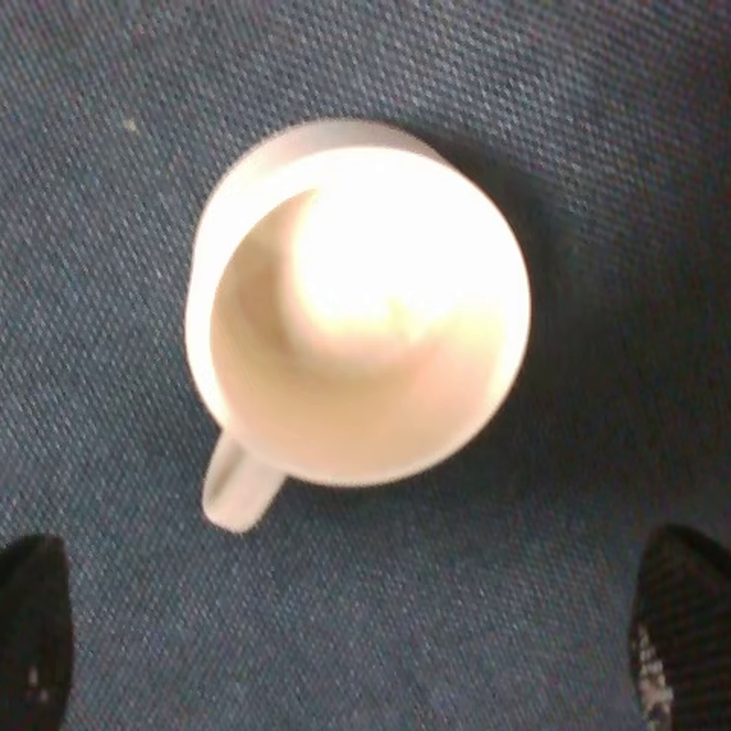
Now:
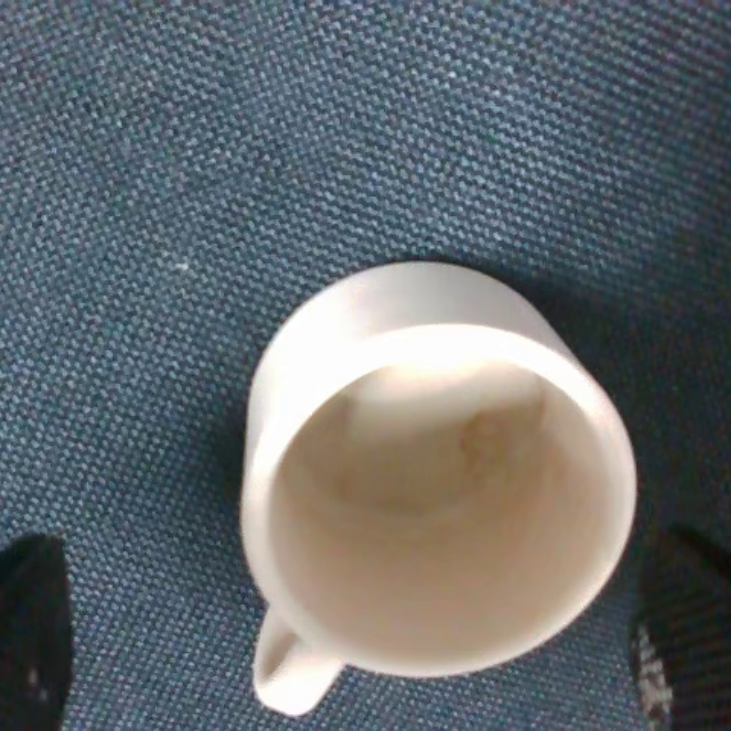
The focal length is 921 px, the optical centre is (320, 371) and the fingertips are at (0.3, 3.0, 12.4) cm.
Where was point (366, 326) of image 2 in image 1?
[291, 157]
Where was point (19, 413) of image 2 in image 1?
out of view
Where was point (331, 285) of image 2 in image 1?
[265, 143]
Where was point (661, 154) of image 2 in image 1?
[557, 22]
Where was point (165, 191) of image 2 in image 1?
[110, 49]
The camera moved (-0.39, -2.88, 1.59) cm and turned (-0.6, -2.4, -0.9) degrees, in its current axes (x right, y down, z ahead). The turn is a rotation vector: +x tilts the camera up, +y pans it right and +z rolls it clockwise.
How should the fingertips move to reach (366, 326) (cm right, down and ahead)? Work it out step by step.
In image 1: (291, 157)
Lens distortion: small
Without the rotation = (291, 157) rotated by (0.6, 2.4, 0.9) degrees = (333, 147)
Shift in y = 147 - 326 = -179 px
Pixels from centre = 147 - 371 = -224 px
Depth = (focal length * move down - pixels from centre * move ahead) / shift = (921 * (-2.88) - (-224) * 1.59) / (-179) = (-2652.48 - (-356.16)) / (-179) = -2296.32 / (-179) = 12.8 cm
Right of the camera = (x - centre x) * depth / focal length = (366 - 320) * 12.8 / 921 = 0.6 cm
Down from the camera = (y - centre y) * depth / focal length = (326 - 371) * 12.8 / 921 = -0.6 cm
Offset = (right, down, depth) - fingertips = (0.6, -0.6, 12.8) - (0.3, 3.0, 12.4) = (0.3, -3.6, 0.4) cm
Between the fingers? no
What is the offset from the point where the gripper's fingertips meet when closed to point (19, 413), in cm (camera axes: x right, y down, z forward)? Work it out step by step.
In image 1: out of view, so can't triangulate
Depth by eye: about 15.8 cm
Right of the camera = (x - centre x) * depth / focal length = (19 - 320) * 15.8 / 921 = -5.2 cm
Down from the camera = (y - centre y) * depth / focal length = (413 - 371) * 15.8 / 921 = 0.7 cm
Offset = (right, down, depth) - fingertips = (-5.2, 0.7, 15.8) - (0.3, 3.0, 12.4) = (-5.5, -2.3, 3.4) cm
Between the fingers? no
